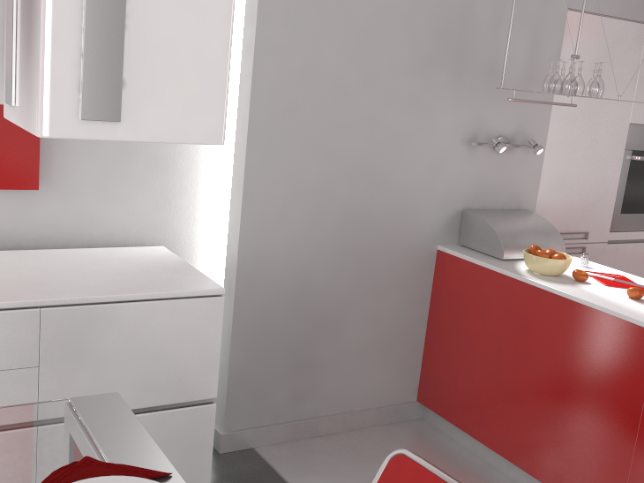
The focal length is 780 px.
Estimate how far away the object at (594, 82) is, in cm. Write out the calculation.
Endpoints: (595, 62), (595, 98)
Actual span: about 14.9 cm
Span in pixels = 98 - 62 = 36 px
Distance from the camera = focal length * actual span / span in pixels = 780 * 14.9 / 36 = 322.8 cm
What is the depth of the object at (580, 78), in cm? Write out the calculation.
Endpoints: (582, 61), (579, 96)
Actual span: about 14.9 cm
Span in pixels = sqrt((582 - 579)^2 + (96 - 61)^2) = 35 px
Distance from the camera = focal length * actual span / span in pixels = 780 * 14.9 / 35 = 332.1 cm
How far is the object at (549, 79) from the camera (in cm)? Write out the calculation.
Endpoints: (553, 60), (548, 92)
Actual span: about 14.3 cm
Span in pixels = sqrt((553 - 548)^2 + (92 - 60)^2) = 32 px
Distance from the camera = focal length * actual span / span in pixels = 780 * 14.3 / 32 = 348.6 cm
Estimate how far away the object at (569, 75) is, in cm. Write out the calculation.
Endpoints: (571, 58), (566, 95)
Actual span: about 15.4 cm
Span in pixels = sqrt((571 - 566)^2 + (95 - 58)^2) = 37 px
Distance from the camera = focal length * actual span / span in pixels = 780 * 15.4 / 37 = 324.6 cm
